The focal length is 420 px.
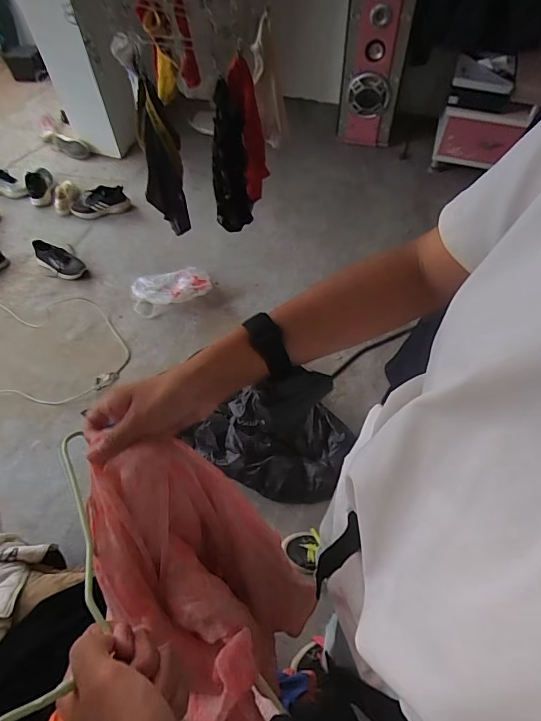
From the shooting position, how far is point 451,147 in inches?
80.19

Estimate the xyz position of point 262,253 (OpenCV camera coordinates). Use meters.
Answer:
(-0.037, -0.488, 1.922)

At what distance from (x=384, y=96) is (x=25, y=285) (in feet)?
6.134

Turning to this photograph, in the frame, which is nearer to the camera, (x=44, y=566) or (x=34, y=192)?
(x=44, y=566)

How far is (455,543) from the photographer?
20.6cm

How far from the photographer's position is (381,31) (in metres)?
1.780

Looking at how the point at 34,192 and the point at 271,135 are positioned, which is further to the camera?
the point at 34,192

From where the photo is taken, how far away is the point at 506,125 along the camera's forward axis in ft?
6.407

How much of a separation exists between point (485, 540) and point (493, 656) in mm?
44

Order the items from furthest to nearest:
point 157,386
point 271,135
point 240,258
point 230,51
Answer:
point 240,258
point 271,135
point 230,51
point 157,386

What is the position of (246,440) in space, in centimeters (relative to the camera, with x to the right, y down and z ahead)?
(-7.5, 25.3, 133.0)

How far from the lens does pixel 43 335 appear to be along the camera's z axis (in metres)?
1.657

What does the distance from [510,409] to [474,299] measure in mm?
96

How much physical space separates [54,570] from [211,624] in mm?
819

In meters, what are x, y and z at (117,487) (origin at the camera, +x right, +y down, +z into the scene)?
(-0.131, 0.108, 0.361)

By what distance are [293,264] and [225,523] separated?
1.654 metres

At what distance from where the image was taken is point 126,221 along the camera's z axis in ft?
6.447

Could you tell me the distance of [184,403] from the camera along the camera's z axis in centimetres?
36.5

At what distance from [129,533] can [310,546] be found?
0.958m

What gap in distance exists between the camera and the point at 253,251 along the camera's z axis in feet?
6.276

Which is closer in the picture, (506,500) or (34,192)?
(506,500)

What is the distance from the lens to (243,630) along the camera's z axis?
35.3 cm

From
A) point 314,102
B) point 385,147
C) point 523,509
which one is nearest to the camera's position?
point 523,509
